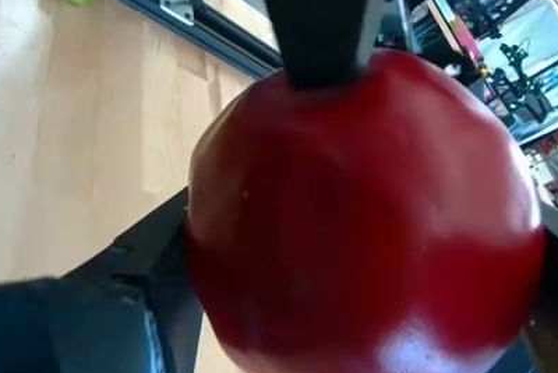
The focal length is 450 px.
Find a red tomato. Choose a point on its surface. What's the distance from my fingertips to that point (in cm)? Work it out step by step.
Where the fingertips would meet: at (359, 217), depth ≈ 10.9 cm
Red tomato: at (364, 232), depth ≈ 6.7 cm
Ahead = object depth − fingertip depth = 6.7 − 10.9 = -4.2 cm
Right of the fingertips ≈ -0.3 cm
Down from the fingertips ≈ -0.5 cm
Total distance = √(ahead² + right² + down²) = √((-4.2)² + (-0.3)² + (-0.5)²) = 4.2 cm
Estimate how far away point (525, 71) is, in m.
4.550
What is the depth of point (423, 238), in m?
0.067
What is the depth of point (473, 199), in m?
0.070
